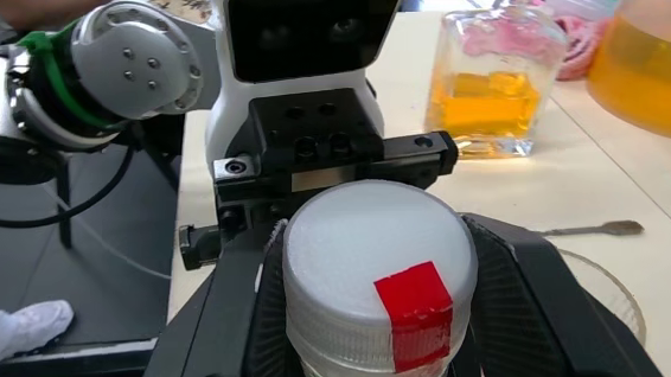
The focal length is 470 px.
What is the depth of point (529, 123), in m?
0.406
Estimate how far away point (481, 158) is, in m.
0.426
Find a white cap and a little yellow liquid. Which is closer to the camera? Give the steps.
White cap: pixel (362, 234), depth ≈ 8.8 cm
Little yellow liquid: pixel (486, 112), depth ≈ 39.6 cm
Compare the depths: 8.8 < 39.6
Closer to the camera: white cap
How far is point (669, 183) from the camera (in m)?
0.409
